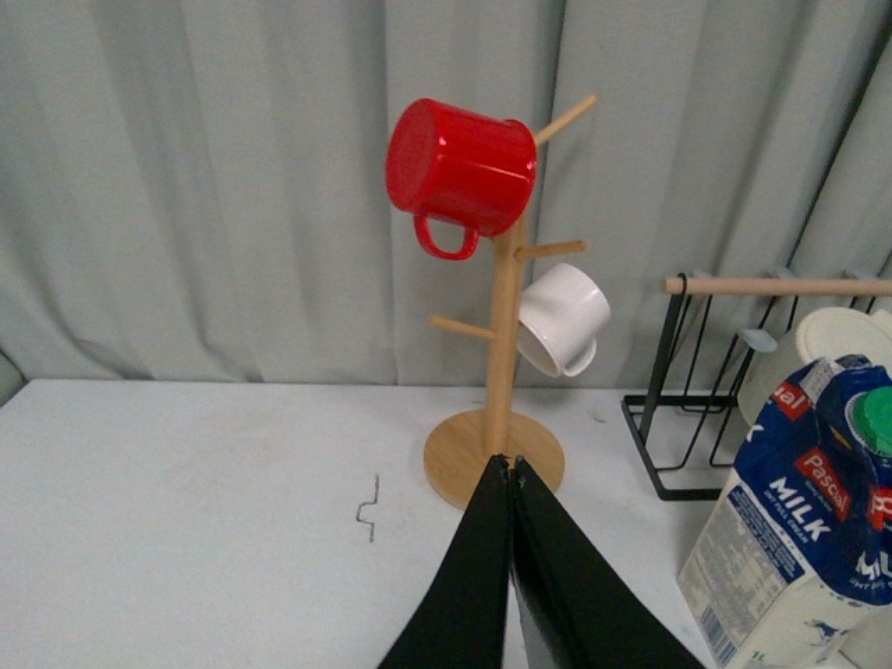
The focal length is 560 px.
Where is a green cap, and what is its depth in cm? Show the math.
Location: (871, 411)
Endpoints: (872, 390), (872, 448)
Size in pixels = 448 - 390 = 58 px
Physical size ~ 2.7 cm
Depth = focal length * physical size / size in pixels = 560 * 2.7 / 58 = 26.1 cm
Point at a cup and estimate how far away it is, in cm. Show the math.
Location: (460, 163)
Endpoints: (386, 166), (527, 201)
Size in pixels = sqrt((527 - 386)**2 + (201 - 166)**2) = 145 px
Physical size ~ 9.0 cm
Depth = focal length * physical size / size in pixels = 560 * 9.0 / 145 = 34.8 cm
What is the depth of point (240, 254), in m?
0.486
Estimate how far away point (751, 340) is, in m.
0.389
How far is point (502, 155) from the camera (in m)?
0.328
